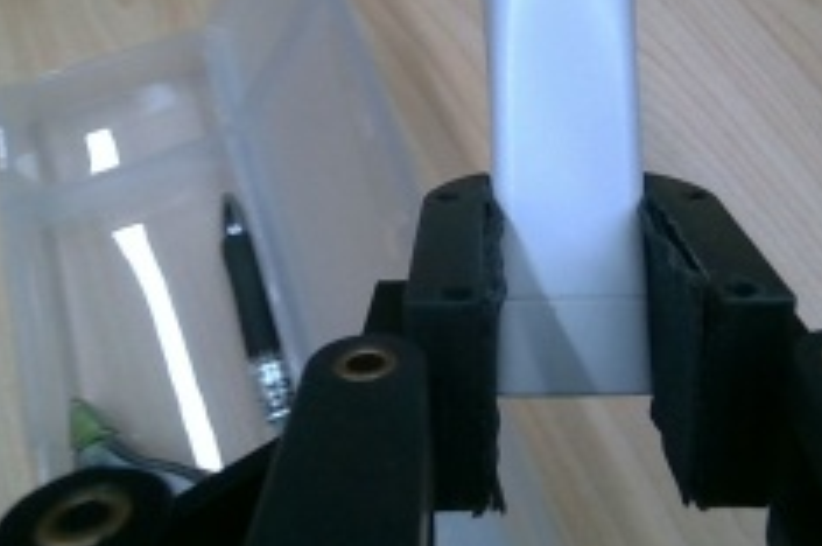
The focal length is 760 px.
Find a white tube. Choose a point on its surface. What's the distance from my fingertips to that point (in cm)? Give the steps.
Where the fingertips would meet: at (559, 225), depth: about 11.2 cm
White tube: at (561, 61), depth: about 10.1 cm
Forward = object depth - fingertip depth = 10.1 - 11.2 = -1.1 cm
Right of the fingertips: about -0.1 cm
Down from the fingertips: about -2.2 cm
Straight-line distance = sqrt(forward^2 + right^2 + down^2) = sqrt((-1.1)^2 + (-0.1)^2 + (-2.2)^2) = 2.5 cm
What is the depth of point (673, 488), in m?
0.211
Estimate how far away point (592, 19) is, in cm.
10.2
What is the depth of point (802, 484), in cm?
7.1
